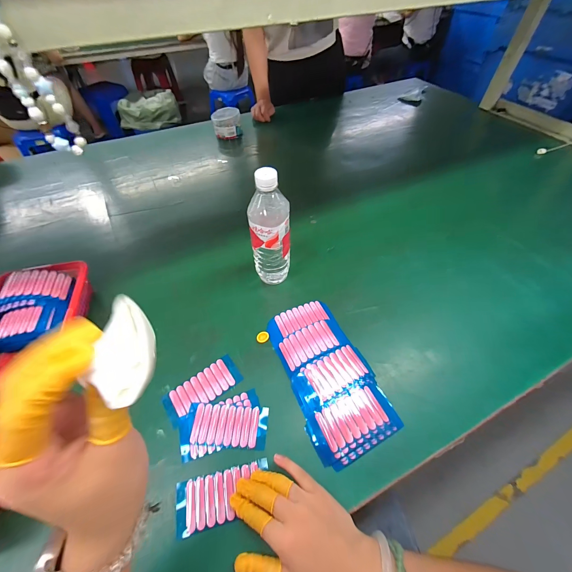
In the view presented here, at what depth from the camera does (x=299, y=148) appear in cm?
120.4

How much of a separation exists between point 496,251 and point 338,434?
0.538 meters

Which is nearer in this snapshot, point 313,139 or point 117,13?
point 117,13

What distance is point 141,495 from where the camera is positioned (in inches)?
7.22

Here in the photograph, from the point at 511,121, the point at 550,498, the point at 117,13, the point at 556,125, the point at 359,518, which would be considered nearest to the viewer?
the point at 117,13

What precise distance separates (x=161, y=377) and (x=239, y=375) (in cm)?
12.6

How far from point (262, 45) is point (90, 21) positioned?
1.015 m

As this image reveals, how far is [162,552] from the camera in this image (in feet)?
1.000

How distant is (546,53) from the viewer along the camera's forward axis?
1158 millimetres

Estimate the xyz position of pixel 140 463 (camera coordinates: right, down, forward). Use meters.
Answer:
(-0.100, 0.123, 0.181)

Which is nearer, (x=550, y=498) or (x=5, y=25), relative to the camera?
(x=5, y=25)

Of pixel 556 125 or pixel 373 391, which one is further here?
pixel 556 125

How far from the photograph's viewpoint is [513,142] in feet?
3.535

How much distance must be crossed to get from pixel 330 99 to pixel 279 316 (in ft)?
3.787

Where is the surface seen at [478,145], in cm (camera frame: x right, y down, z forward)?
(87.4, -63.9, 118.9)

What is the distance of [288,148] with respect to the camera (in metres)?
1.183

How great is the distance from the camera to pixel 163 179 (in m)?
0.791

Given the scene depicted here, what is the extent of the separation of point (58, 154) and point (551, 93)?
2049mm

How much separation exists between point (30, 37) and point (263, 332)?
16.54 inches

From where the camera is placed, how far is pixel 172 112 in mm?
2116

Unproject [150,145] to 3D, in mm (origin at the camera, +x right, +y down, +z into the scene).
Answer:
(-486, -504, 941)

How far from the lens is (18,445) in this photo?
12.7cm

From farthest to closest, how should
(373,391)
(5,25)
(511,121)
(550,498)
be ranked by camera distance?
(550,498) > (511,121) > (373,391) > (5,25)
